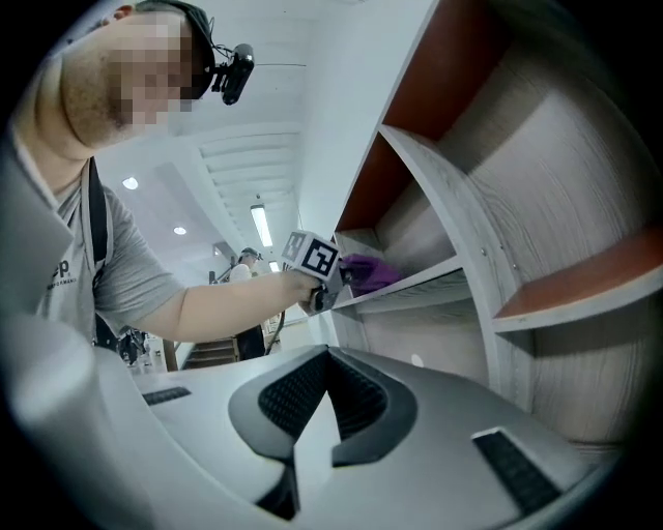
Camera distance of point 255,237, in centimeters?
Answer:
About 304.1 centimeters from the camera.
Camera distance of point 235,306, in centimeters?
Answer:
About 22.9 centimeters from the camera.
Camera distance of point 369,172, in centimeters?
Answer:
About 26.0 centimeters from the camera.
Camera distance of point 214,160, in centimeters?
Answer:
About 135.0 centimeters from the camera.
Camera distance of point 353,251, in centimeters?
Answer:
About 44.8 centimeters from the camera.
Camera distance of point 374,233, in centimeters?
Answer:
About 47.8 centimeters from the camera.
